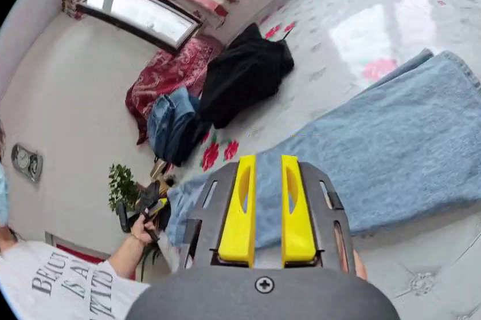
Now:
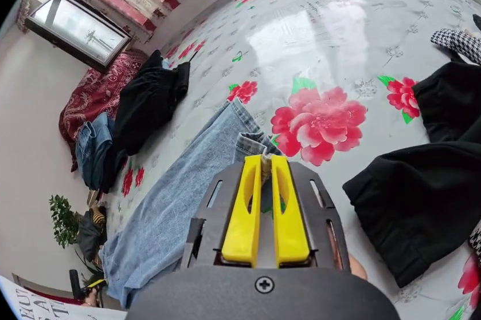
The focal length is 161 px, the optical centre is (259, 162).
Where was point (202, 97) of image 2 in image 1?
[321, 70]
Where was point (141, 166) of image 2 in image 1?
[234, 140]
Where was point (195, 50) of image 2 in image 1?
[285, 30]
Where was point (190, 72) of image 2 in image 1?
[289, 49]
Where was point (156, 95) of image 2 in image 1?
[264, 64]
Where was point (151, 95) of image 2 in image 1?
[259, 63]
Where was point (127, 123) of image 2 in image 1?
[224, 91]
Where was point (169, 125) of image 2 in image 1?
[275, 98]
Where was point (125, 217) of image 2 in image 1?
hidden
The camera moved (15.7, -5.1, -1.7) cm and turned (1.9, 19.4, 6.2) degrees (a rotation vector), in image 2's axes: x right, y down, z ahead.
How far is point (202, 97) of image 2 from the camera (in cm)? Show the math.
Match in image 1: (321, 70)
Lens distortion: too large to triangulate
Depth by eye ≈ 39.8 cm
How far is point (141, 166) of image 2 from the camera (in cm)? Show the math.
Match in image 1: (234, 140)
Lens distortion: too large to triangulate
Depth by eye ≈ 48.6 cm
